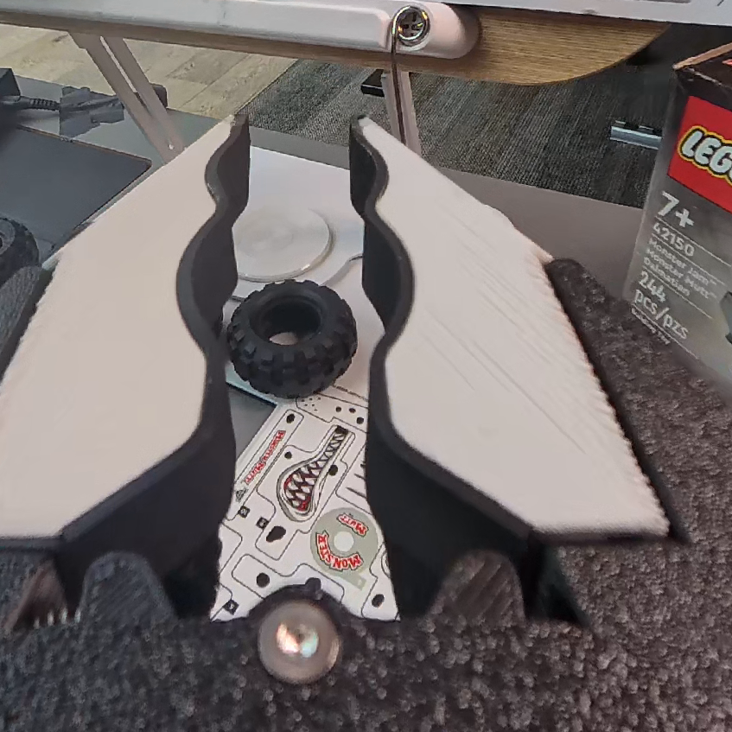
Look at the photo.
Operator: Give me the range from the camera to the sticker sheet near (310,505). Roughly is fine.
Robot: ~278 millimeters
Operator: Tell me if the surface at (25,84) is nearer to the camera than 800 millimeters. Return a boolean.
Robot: true
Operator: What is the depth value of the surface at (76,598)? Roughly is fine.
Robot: ~70 millimeters
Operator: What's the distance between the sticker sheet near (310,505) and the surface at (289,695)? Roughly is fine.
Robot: ~221 millimeters
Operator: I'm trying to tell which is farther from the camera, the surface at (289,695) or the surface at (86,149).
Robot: the surface at (86,149)
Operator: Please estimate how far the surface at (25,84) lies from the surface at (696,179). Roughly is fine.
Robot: ~519 millimeters
